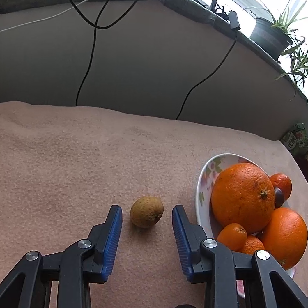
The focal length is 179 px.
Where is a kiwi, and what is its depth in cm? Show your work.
Pixel: (147, 212)
Endpoints: (129, 212), (163, 212)
Span in the image = 163 - 129 = 34 px
Actual span ~ 2.6 cm
Depth = focal length * actual span / span in the image = 179 * 2.6 / 34 = 13.7 cm
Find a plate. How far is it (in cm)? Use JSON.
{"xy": [201, 185], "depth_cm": 15.9}
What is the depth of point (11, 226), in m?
0.102
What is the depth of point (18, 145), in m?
0.142
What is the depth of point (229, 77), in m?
0.382
